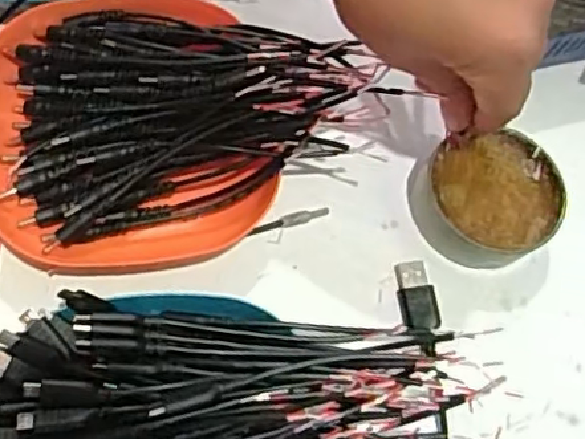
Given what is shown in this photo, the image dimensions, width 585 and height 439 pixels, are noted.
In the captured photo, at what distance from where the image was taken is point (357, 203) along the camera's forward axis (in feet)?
1.250

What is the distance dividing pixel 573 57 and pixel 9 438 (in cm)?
34.0

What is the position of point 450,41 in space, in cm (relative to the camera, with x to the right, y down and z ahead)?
(5.8, -6.8, 28.7)

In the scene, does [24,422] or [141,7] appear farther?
[141,7]

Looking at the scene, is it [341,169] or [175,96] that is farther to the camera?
[341,169]

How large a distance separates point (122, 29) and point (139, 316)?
0.469 ft

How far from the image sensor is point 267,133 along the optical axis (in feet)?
1.115

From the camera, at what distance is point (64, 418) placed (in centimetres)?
28.6

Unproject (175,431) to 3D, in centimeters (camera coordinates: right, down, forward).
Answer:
(-4.6, 8.1, 29.2)

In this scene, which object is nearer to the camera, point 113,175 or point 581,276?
point 113,175

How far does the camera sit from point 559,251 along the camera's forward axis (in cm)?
38.8

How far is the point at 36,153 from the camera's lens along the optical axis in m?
0.342

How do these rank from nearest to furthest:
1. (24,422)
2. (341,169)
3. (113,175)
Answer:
(24,422), (113,175), (341,169)

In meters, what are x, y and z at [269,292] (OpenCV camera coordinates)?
(-0.012, 0.034, 0.357)

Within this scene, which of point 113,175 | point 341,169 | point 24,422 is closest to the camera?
point 24,422

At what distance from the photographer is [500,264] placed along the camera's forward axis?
0.381 meters

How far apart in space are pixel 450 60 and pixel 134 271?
0.170 m

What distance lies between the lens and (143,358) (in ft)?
0.976

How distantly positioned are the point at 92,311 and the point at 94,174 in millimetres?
72

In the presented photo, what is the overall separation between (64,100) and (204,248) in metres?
0.100

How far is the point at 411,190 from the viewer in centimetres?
38.7

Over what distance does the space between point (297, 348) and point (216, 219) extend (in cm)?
7.7

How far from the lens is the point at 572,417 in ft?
1.200
